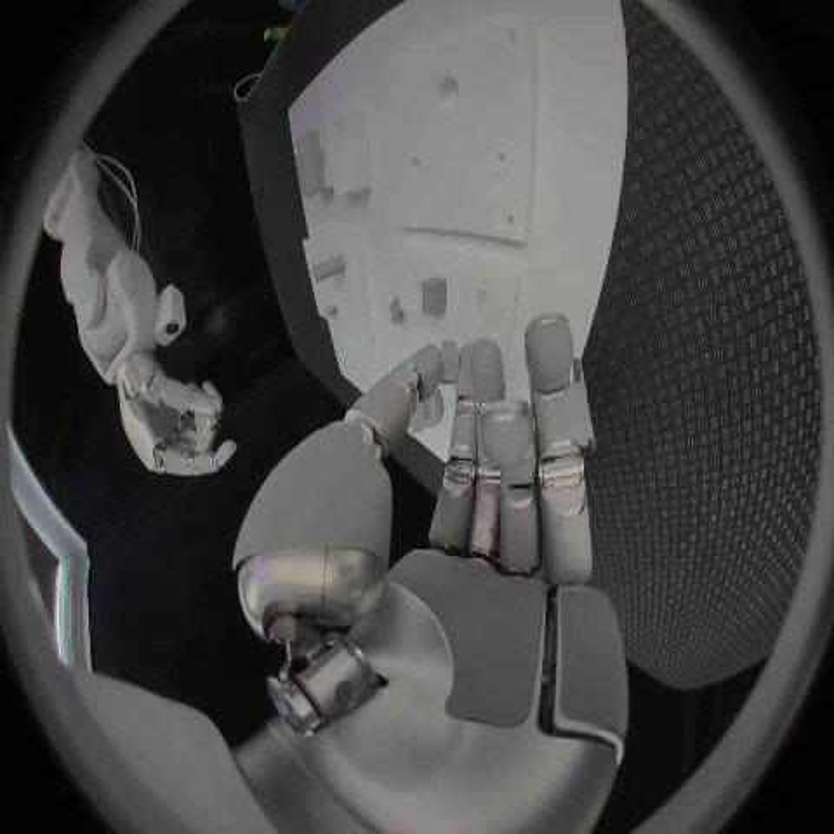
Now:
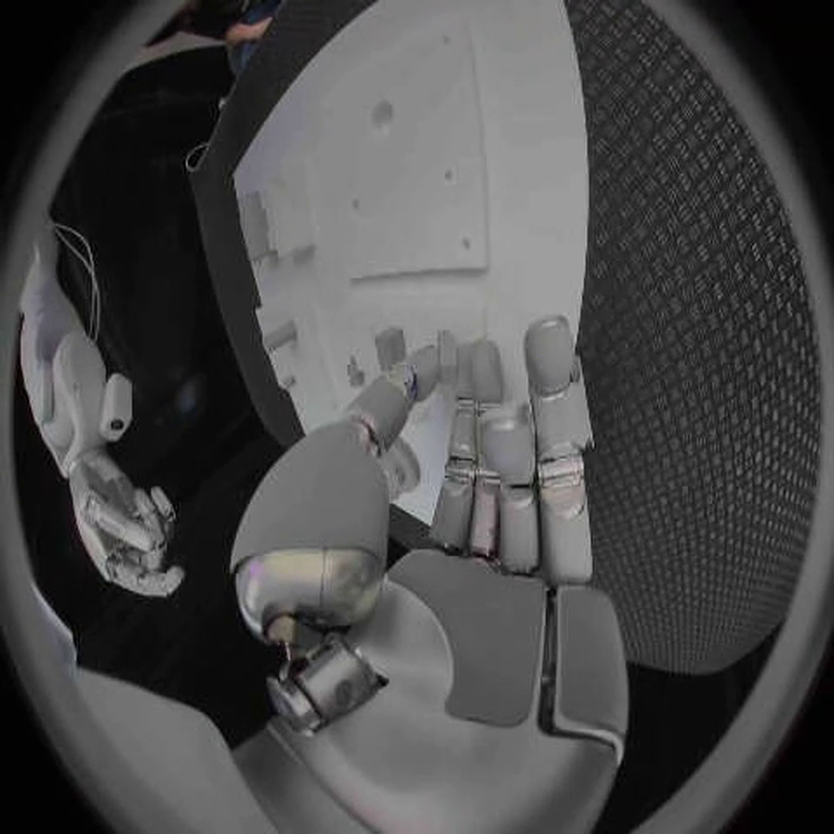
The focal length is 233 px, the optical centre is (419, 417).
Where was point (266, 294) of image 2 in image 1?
[316, 228]
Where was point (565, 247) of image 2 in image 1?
[594, 241]
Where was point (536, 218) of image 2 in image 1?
[572, 210]
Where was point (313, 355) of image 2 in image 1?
[358, 290]
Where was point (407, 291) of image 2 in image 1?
[454, 248]
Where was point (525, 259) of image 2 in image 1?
[558, 243]
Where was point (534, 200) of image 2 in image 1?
[572, 195]
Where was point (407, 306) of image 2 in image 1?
[452, 261]
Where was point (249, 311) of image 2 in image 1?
[295, 242]
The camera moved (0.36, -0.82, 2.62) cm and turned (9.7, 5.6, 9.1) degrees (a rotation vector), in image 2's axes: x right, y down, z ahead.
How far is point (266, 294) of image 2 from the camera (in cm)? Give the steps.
Same point in image 1: (316, 228)
Lens distortion: too large to triangulate
Estimated depth ≈ 26.4 cm
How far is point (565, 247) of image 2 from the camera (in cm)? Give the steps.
Same point in image 1: (594, 241)
Lens distortion: too large to triangulate
Estimated depth ≈ 8.9 cm
